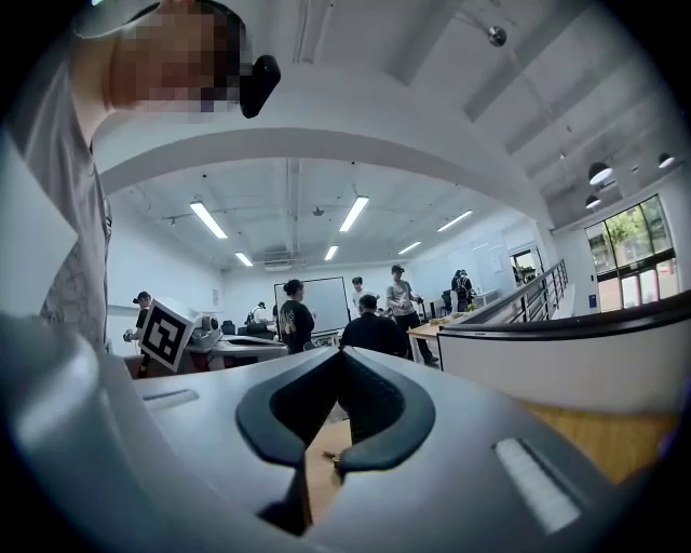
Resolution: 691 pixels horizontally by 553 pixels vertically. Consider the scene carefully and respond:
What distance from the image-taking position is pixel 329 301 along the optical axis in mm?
2718

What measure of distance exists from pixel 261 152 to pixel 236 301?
5513 millimetres

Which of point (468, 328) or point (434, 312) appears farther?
point (434, 312)

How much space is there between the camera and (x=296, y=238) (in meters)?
4.86

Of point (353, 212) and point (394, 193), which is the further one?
point (394, 193)

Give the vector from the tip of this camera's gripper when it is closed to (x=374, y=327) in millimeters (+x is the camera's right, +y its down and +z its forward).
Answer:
(271, 466, 1294)

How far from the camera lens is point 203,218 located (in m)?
2.16

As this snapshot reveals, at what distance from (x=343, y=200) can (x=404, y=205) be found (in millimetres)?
1799

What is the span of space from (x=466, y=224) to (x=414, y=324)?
4.02 meters

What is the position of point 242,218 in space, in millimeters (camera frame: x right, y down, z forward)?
(-2365, -1177, 3378)

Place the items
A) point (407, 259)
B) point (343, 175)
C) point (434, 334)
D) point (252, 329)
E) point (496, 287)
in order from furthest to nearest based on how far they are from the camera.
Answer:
point (407, 259) → point (496, 287) → point (343, 175) → point (252, 329) → point (434, 334)

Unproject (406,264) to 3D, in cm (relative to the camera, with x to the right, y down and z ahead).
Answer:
(248.4, -21.4, 633.3)

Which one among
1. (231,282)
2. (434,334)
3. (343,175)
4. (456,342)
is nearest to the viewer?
(456,342)

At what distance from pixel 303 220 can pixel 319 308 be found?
8.218ft

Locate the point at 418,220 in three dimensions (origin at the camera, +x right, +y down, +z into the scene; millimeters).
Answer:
(2505, -1644, 5175)

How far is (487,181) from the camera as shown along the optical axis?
4.179ft

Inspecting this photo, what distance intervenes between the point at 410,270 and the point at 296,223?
4.72 metres

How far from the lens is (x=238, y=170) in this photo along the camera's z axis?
84.61 inches

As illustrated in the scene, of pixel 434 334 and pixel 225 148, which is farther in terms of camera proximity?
pixel 434 334

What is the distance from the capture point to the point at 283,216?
352.9 centimetres

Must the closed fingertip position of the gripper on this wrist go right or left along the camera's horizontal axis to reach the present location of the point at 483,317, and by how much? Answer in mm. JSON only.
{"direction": "right", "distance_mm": 942}

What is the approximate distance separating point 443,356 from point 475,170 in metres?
1.66

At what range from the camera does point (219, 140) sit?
638 millimetres

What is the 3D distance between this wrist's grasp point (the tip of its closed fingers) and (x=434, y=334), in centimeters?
180.8

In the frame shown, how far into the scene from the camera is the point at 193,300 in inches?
142.07

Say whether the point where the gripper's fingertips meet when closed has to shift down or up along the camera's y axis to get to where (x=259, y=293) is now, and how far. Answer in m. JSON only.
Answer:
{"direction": "down", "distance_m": 0.756}

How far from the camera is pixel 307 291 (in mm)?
2678
